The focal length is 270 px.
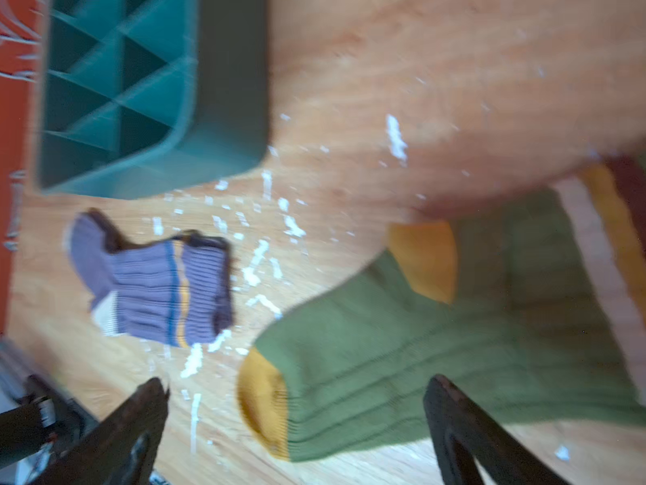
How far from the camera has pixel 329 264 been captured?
0.626ft

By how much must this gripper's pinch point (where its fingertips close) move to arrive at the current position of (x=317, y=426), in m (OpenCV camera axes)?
(0.006, 0.063, 0.083)

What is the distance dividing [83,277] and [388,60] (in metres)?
0.420

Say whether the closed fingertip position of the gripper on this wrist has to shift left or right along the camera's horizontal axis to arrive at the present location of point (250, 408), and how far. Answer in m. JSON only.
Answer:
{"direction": "left", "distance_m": 0.043}

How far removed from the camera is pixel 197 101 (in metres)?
0.145

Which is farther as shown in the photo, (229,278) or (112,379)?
(112,379)

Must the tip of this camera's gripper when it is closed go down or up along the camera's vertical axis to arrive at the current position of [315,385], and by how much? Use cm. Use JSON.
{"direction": "down", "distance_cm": 4.0}

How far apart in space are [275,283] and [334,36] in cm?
17.9

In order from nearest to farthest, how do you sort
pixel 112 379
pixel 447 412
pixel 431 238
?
1. pixel 447 412
2. pixel 431 238
3. pixel 112 379

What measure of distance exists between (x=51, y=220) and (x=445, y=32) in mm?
591

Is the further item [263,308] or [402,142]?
[263,308]

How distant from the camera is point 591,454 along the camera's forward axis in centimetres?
13.4

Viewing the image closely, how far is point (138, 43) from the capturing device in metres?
0.219

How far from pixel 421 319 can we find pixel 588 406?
0.071 meters

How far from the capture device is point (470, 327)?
0.493 feet

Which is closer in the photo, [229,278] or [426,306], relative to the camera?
[426,306]

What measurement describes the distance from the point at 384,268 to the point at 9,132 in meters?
0.798

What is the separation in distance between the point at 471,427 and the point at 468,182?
4.69 inches

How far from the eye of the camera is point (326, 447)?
17.6cm

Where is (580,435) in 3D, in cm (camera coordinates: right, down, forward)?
(11.5, 8.1, 13.6)

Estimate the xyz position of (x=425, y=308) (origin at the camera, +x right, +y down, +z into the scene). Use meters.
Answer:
(0.056, 0.035, 0.159)

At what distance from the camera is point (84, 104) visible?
0.269 meters

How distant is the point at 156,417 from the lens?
8.4 centimetres

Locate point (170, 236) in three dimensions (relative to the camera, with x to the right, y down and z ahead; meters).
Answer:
(-0.160, -0.006, 0.271)

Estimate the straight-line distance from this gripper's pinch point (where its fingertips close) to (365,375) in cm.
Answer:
8.9

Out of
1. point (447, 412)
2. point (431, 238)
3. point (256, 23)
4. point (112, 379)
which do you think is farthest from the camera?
point (112, 379)

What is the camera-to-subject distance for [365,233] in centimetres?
18.1
